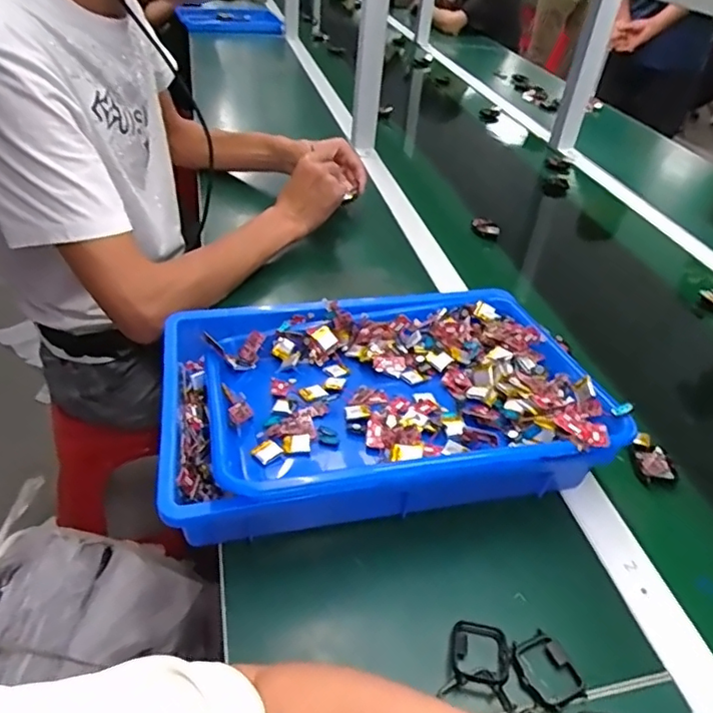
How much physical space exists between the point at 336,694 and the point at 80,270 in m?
0.564

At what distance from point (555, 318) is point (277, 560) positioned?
4.216 feet

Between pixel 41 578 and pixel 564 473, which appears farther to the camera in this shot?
pixel 41 578

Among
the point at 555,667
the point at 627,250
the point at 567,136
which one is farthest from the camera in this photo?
the point at 627,250

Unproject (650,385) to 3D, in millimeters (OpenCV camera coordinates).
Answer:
(743, 72, 1485)

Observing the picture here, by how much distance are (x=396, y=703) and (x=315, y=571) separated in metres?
0.230

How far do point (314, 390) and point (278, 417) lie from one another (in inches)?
1.96

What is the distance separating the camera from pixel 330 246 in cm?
98.7

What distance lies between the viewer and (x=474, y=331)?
0.617m

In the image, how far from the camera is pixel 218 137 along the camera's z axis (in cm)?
102.9

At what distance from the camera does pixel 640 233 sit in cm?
138.6

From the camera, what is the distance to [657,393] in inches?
58.17

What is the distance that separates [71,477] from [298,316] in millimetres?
740

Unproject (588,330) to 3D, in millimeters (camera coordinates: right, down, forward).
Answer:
(614, -68, 1555)

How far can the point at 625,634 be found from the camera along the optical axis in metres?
0.429

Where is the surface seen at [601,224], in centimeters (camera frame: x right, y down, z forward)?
(59.3, -31.9, 142.4)

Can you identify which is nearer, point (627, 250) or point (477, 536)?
point (477, 536)

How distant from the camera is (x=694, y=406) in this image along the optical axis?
142.2cm

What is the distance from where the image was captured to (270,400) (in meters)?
0.533

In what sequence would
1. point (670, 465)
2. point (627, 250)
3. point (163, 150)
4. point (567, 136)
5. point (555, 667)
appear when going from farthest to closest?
point (627, 250) → point (567, 136) → point (163, 150) → point (670, 465) → point (555, 667)

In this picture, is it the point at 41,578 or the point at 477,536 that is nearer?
the point at 477,536

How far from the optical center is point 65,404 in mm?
957

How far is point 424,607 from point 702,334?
4.016 ft
